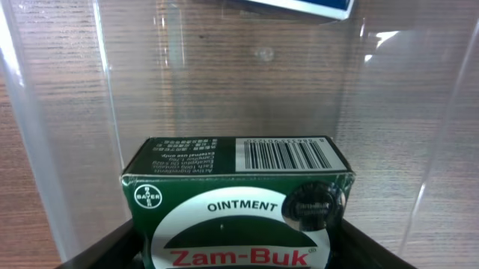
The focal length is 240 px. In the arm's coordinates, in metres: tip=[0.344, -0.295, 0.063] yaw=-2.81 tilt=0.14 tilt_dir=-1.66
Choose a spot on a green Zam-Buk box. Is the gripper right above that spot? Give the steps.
Green Zam-Buk box: at (236, 199)
Going straight down, the gripper lands at: (237, 220)
Offset right in the picture ~ -0.001 m
Offset up in the picture ~ 0.024 m
Picture right, in the arm's axes = (cos(yaw), sin(yaw)) = (cos(-2.81), sin(-2.81)) = (-0.946, -0.326)
Picture up, in the arm's axes = (-sin(yaw), cos(yaw)) = (0.326, -0.946)
Move = offset right * picture right + offset up * picture up = -0.001 * (-0.946, -0.326) + 0.024 * (0.326, -0.946) = (0.009, -0.022) m
New position = tip + move = (0.344, -0.295) + (0.009, -0.022) = (0.353, -0.317) m
Length of the move = sqrt(0.009**2 + (-0.022)**2) = 0.024 m
Lined up (within 0.02 m)? 0.024 >= 0.02, so no
